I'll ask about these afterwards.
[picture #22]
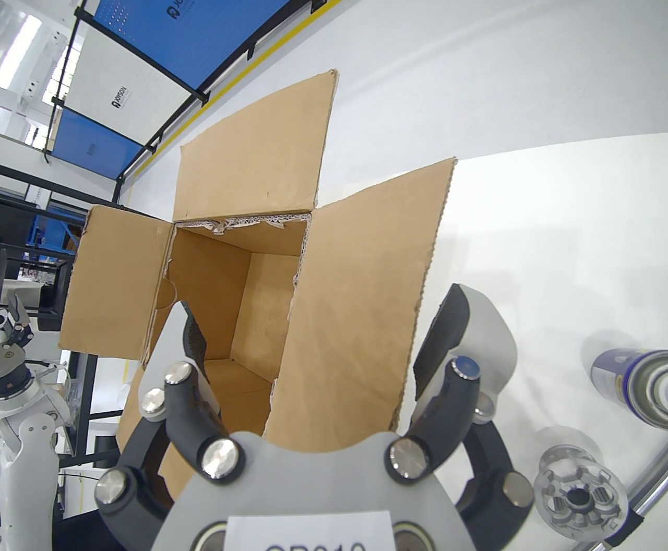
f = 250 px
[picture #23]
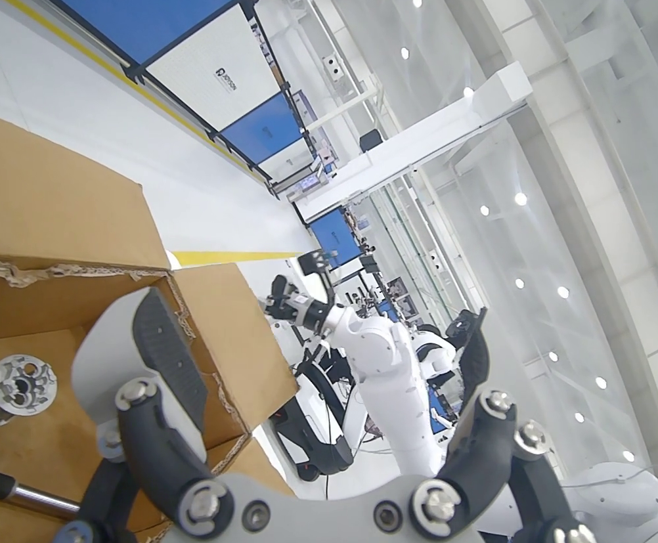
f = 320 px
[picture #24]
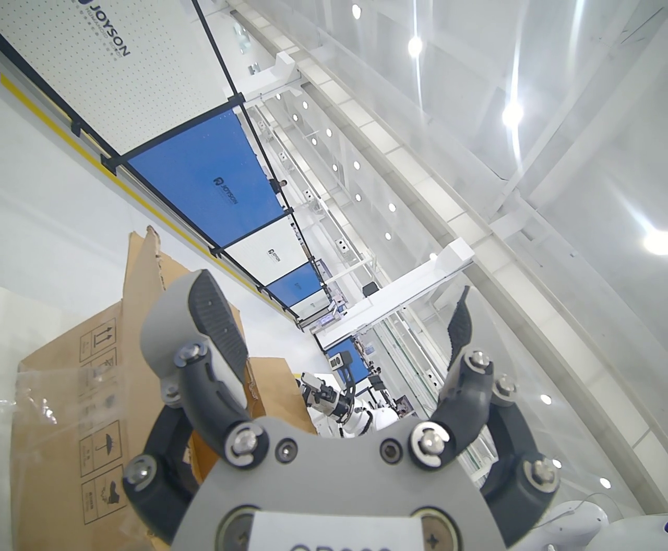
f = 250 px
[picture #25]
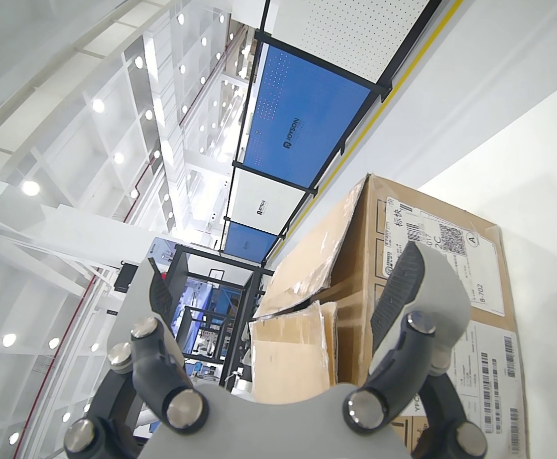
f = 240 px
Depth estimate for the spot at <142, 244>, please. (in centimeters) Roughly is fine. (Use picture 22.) 40
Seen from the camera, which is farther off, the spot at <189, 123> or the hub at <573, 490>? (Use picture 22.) spot at <189, 123>
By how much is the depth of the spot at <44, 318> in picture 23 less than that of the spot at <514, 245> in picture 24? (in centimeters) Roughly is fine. 745
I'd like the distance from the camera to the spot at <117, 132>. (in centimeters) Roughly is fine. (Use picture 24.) 170
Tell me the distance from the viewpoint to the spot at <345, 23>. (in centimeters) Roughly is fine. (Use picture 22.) 138
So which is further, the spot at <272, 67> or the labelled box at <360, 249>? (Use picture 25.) spot at <272, 67>
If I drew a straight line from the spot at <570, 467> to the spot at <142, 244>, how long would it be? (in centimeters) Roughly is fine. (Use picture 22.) 56
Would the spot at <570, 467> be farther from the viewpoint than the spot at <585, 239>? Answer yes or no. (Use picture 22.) no
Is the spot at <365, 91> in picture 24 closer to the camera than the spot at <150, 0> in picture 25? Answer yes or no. no
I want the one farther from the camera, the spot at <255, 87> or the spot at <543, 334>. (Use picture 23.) spot at <543, 334>
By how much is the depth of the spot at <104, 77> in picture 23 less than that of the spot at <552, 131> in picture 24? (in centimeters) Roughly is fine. 353
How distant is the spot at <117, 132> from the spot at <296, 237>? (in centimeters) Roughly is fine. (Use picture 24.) 235
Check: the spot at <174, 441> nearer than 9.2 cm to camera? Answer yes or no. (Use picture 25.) yes
